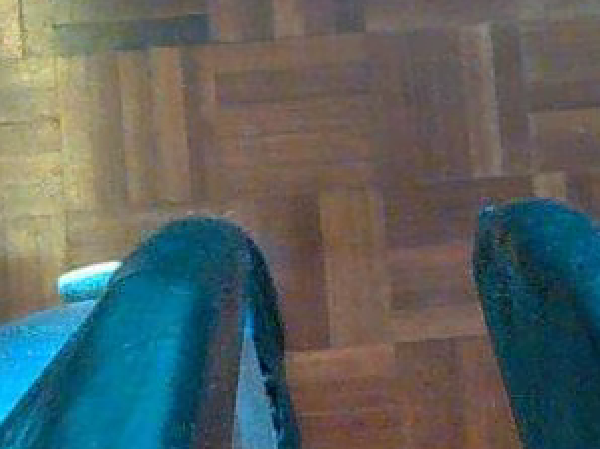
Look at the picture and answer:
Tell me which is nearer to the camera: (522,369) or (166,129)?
(522,369)

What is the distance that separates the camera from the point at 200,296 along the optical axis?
0.07m

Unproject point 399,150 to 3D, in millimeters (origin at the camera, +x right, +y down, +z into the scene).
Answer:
(81, -60, 653)

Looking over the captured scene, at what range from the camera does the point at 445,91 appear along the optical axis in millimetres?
652

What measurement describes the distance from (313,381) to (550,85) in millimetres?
309

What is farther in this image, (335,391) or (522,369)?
(335,391)

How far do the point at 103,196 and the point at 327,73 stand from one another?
0.20 m

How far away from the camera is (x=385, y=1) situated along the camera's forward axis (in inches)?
25.60

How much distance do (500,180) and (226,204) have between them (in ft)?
0.73

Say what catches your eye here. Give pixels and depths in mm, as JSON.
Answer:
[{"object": "floor", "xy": [510, 15], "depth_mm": 650}]

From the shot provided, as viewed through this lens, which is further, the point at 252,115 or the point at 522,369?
the point at 252,115

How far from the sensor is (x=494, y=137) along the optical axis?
654mm

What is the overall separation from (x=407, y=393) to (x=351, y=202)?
0.16m

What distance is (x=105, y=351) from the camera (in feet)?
0.22

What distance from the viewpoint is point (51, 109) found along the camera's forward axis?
661 mm

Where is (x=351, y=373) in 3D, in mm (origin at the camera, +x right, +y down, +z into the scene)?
(42, 120, 658)

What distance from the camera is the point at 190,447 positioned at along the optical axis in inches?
2.42

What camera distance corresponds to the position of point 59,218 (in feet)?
2.16
